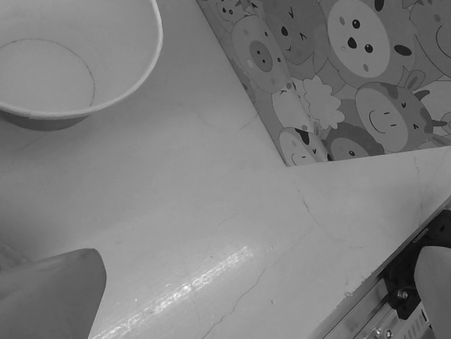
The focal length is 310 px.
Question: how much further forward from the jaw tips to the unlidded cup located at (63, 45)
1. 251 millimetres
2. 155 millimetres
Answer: 2.

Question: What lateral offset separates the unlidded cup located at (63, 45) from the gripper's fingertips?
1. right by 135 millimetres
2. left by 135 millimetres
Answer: 2.

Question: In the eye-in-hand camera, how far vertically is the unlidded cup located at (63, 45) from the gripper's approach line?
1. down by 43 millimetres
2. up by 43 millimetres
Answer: 2.

